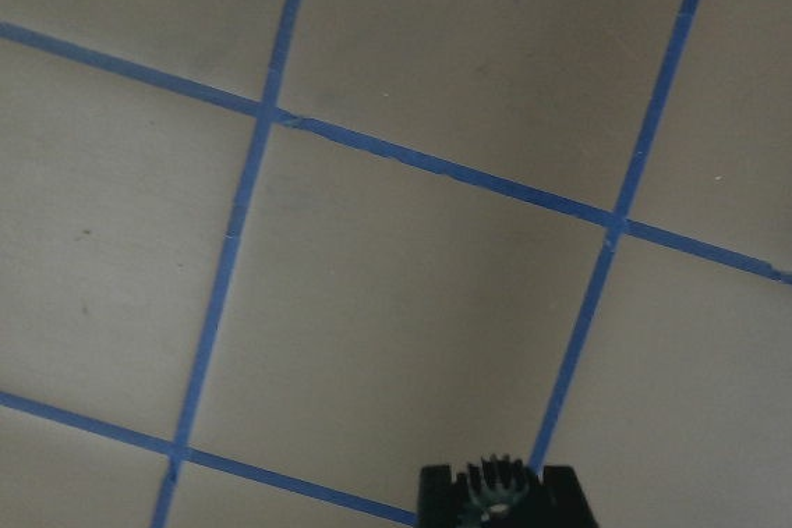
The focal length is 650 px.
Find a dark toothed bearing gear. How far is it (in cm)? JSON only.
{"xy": [499, 493], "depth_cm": 14.0}
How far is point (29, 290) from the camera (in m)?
0.437
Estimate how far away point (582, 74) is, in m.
0.414
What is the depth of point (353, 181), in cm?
42.5
